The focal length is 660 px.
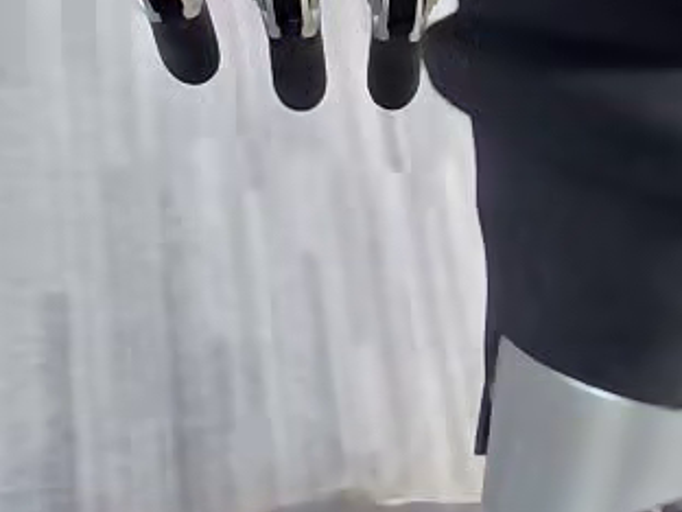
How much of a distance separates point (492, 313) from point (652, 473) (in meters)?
0.034

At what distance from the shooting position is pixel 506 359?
10.8 centimetres

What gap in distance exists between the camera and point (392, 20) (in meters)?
0.160

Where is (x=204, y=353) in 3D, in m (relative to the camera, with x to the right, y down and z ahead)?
(-0.124, 0.088, 0.649)

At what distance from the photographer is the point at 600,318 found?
64mm

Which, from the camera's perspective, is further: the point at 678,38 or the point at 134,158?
the point at 134,158

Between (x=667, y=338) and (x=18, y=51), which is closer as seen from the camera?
(x=667, y=338)

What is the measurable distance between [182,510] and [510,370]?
55.9cm

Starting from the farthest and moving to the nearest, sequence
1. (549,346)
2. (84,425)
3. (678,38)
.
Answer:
(84,425) > (549,346) > (678,38)

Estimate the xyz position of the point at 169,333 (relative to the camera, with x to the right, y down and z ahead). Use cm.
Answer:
(-15.1, 6.7, 63.2)

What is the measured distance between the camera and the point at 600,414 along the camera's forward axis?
9.8cm

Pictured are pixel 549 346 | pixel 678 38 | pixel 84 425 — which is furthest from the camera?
pixel 84 425

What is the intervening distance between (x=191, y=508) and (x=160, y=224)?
0.821 ft

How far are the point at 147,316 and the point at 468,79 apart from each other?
59.3cm

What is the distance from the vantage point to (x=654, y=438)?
0.096 meters

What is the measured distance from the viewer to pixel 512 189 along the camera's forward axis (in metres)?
0.066

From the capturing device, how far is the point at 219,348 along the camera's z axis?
65.9 cm

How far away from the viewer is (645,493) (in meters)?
0.104

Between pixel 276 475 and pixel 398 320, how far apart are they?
9.00 inches

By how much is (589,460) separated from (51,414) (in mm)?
533

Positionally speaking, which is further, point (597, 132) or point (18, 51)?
point (18, 51)

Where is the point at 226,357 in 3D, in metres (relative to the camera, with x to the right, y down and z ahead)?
(-0.106, 0.094, 0.661)

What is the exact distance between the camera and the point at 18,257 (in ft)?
1.868
